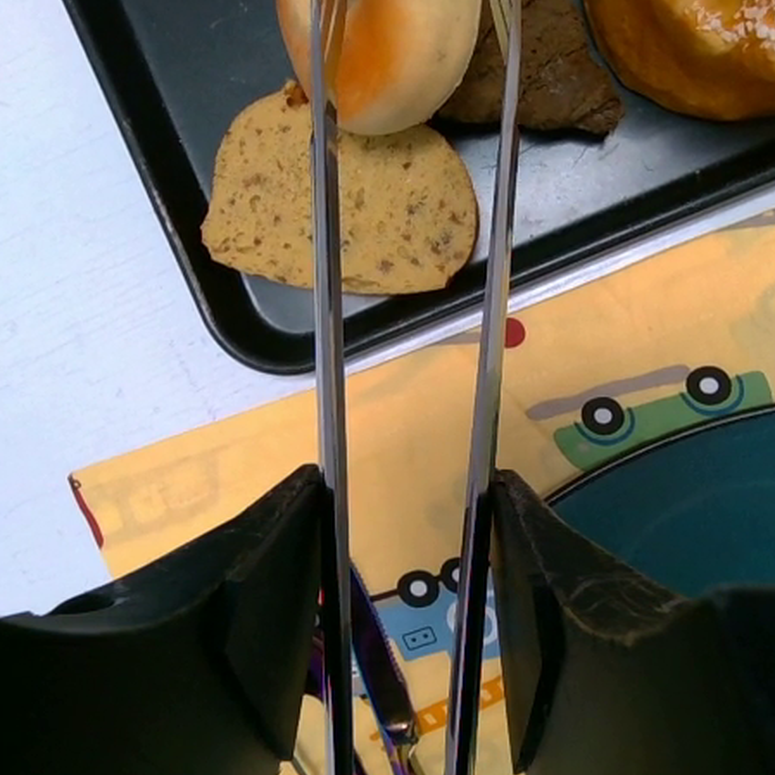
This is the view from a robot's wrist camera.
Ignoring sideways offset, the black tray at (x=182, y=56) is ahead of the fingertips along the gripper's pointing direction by 23 cm.
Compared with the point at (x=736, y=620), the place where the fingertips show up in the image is higher.
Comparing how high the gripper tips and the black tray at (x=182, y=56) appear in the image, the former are lower.
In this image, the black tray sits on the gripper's left.
